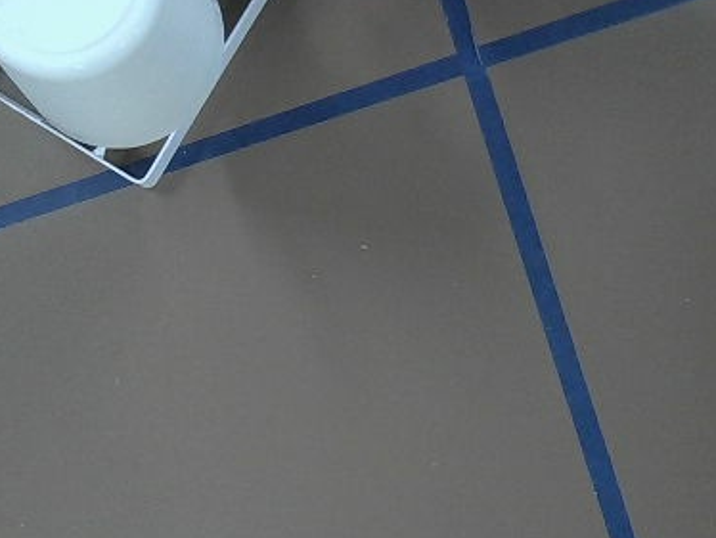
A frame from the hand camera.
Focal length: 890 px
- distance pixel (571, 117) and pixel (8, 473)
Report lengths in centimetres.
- 29.8 cm
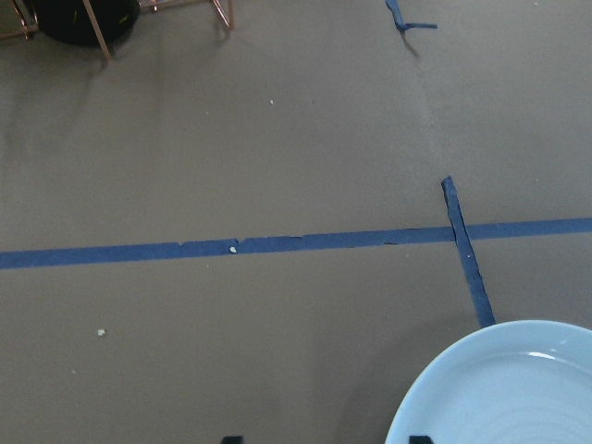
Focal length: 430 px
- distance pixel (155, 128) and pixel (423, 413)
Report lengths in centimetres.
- 22.3 cm
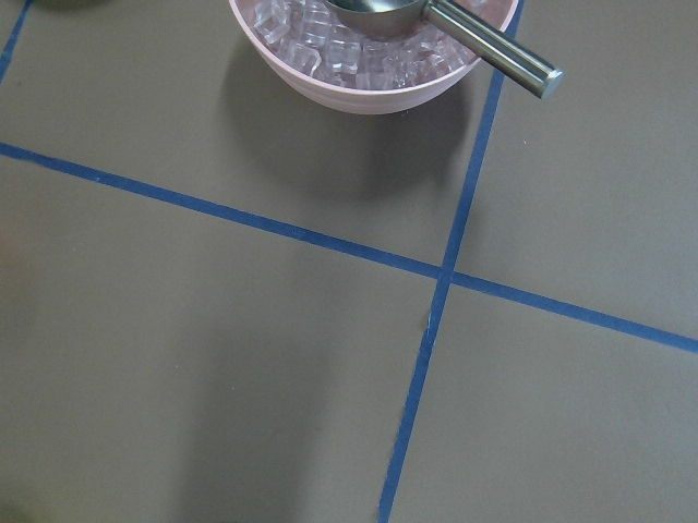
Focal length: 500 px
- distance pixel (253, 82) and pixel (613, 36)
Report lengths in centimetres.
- 30.8 cm
